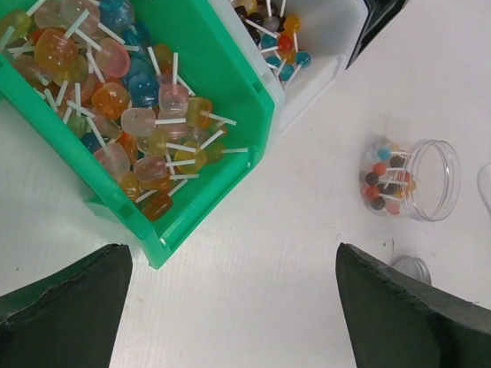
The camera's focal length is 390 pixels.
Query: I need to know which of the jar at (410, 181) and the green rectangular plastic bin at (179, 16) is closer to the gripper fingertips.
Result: the green rectangular plastic bin
